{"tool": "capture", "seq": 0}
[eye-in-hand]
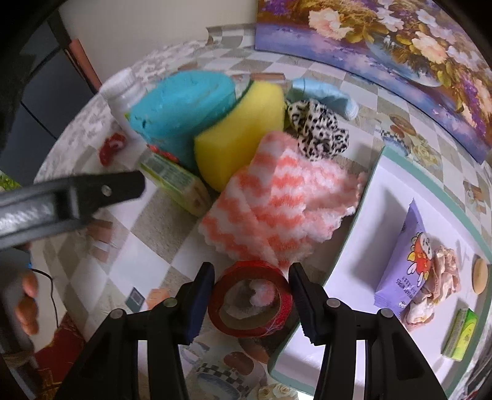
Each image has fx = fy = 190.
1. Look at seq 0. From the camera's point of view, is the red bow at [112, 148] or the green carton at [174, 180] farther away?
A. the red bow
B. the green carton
A.
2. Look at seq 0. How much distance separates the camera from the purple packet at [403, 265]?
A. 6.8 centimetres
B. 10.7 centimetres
B.
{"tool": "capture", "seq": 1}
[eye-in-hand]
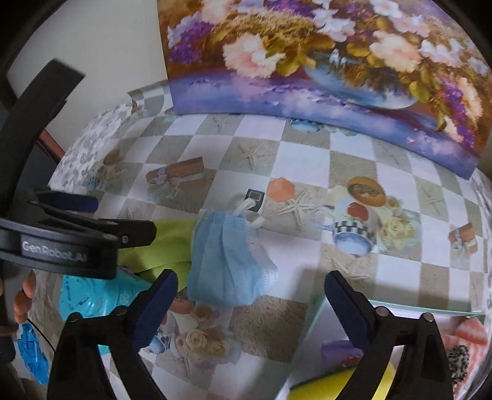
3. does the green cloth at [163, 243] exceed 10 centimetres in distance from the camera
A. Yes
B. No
A.
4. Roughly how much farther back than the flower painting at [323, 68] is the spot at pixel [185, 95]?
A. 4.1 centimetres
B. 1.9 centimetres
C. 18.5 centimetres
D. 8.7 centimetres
D.
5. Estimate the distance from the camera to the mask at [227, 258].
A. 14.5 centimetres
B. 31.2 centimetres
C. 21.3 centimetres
A.
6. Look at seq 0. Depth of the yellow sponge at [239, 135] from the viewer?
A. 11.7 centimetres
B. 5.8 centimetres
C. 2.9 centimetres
A.
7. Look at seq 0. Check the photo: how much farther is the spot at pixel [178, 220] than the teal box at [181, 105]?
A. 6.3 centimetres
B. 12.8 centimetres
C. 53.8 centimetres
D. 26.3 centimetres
A.
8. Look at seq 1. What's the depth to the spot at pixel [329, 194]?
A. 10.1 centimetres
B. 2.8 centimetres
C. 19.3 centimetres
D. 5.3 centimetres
C.
